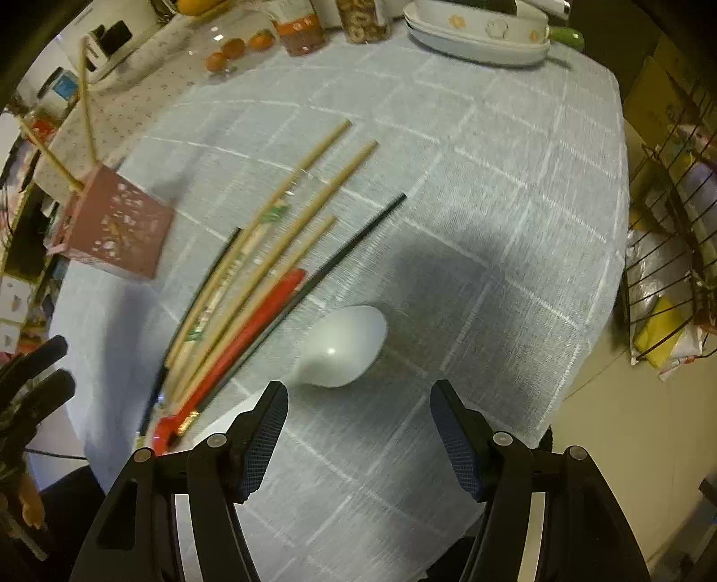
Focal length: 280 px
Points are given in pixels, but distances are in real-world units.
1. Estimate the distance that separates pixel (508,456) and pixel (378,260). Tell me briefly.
It comes to 0.125 m.
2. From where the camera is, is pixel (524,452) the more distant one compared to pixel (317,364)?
No
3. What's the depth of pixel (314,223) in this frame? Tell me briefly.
About 0.172 m from the camera.
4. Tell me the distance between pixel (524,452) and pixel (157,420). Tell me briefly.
Looks like 0.247 m.
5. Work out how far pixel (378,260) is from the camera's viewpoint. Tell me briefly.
Depth: 0.160 m.
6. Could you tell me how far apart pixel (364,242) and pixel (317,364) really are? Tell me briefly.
Roughly 0.077 m in a straight line.
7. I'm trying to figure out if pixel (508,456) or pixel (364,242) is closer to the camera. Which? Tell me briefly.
Pixel (508,456) is closer.
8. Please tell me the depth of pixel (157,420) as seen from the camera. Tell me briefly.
The depth is 0.171 m.
